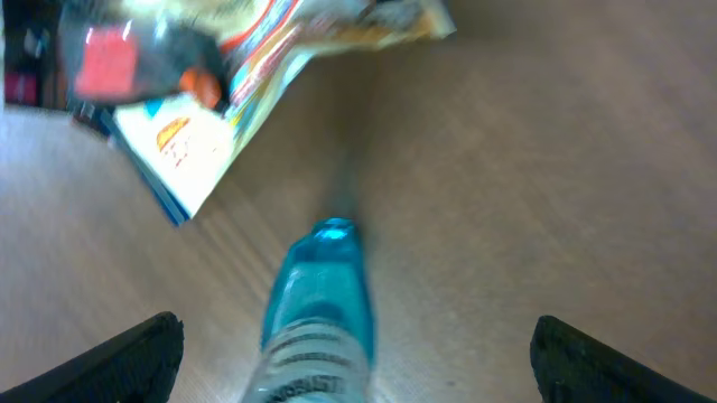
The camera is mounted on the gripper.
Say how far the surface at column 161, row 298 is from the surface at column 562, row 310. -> 27.8 centimetres
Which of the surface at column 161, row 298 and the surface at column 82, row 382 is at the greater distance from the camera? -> the surface at column 161, row 298
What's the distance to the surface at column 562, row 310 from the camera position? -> 25.4 centimetres
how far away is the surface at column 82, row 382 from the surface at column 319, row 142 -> 20.1 centimetres
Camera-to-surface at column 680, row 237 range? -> 25.6 centimetres
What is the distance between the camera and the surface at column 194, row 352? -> 24.8 centimetres
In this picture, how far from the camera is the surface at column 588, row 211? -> 25.4 centimetres
